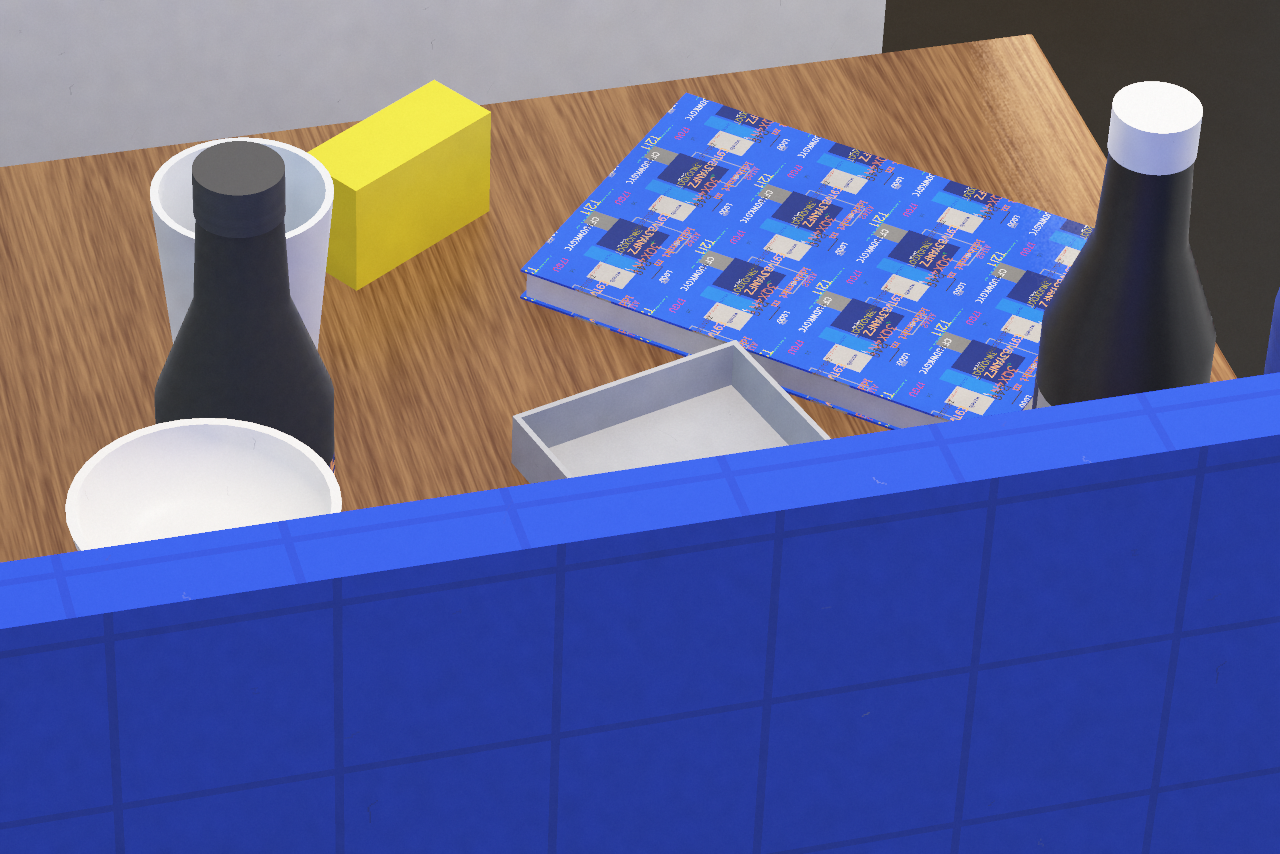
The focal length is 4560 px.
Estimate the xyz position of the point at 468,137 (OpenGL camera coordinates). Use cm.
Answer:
(-6.8, 11.5, -180.9)

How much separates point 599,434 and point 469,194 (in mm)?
147

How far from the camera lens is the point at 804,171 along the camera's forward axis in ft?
6.06

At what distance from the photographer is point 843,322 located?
5.811 ft

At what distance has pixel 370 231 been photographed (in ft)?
5.87

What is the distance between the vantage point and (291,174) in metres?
1.69

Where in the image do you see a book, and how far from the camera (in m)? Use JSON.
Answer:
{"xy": [814, 267], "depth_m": 1.798}

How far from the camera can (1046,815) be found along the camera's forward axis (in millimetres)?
1026

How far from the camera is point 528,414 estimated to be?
1.71 meters

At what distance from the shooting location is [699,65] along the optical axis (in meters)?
2.19

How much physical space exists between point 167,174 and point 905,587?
751 mm

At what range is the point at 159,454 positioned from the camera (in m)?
1.37

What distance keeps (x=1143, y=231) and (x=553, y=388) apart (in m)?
0.31

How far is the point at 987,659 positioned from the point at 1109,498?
4.8cm

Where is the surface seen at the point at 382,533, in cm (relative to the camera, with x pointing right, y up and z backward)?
(-5.3, -2.2, -93.6)

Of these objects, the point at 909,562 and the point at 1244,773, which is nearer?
the point at 909,562

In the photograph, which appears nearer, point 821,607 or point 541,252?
point 821,607

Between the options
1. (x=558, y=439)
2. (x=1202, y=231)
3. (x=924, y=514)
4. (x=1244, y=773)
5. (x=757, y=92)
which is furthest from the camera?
(x=1202, y=231)
